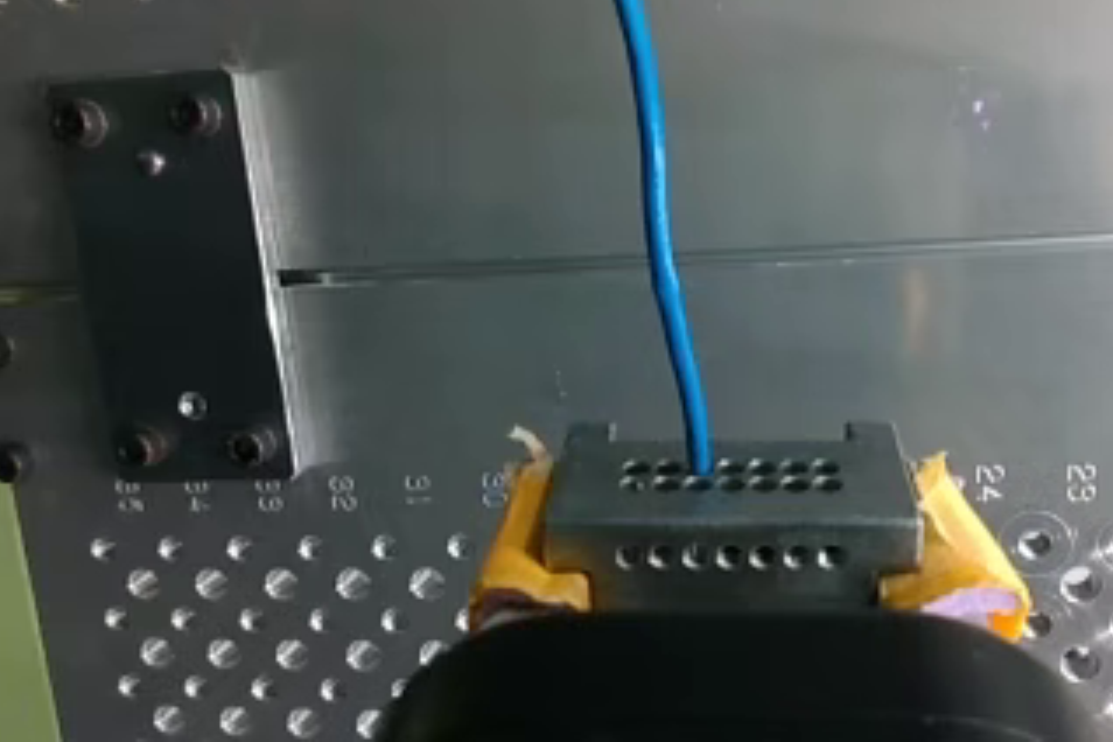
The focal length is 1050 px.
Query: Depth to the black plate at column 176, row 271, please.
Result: Estimated at 0.257 m.
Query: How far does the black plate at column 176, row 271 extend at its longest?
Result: Estimated 0.098 m.
